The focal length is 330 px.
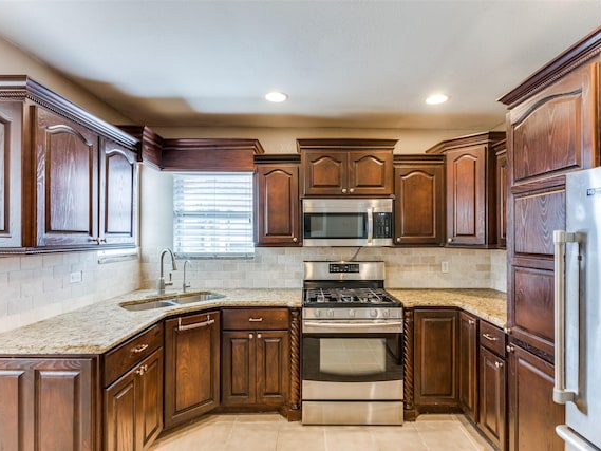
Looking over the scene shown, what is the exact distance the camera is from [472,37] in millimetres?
1822

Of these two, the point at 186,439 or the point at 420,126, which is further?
the point at 420,126

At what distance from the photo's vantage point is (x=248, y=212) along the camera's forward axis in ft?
11.2

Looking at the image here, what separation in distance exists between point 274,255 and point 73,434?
6.70ft

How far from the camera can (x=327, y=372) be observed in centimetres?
264

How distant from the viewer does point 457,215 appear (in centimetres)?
297

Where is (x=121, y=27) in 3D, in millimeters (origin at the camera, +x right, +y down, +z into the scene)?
(-939, -1040, 1786)

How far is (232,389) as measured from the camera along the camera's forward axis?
2715mm

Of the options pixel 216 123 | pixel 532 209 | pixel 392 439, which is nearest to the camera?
pixel 532 209

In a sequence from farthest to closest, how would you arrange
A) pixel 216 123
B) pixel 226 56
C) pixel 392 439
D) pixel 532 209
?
pixel 216 123, pixel 392 439, pixel 226 56, pixel 532 209

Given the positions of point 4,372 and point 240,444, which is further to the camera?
point 240,444

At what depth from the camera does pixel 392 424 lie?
103 inches

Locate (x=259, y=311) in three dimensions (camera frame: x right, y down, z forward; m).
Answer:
(-0.33, 0.70, 2.73)

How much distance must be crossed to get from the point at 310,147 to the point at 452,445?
259 centimetres

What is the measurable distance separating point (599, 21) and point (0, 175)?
10.1 feet

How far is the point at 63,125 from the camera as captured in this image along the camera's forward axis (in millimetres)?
1869

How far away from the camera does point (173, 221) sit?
11.1 ft

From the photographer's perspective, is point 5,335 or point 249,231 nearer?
point 5,335

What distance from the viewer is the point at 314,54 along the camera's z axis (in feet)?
6.62

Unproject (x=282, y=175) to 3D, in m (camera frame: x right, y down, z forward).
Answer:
(-0.17, -0.46, 3.12)

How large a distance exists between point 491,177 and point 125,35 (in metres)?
2.76

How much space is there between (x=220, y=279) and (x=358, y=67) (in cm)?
230

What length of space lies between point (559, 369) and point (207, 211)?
2947mm
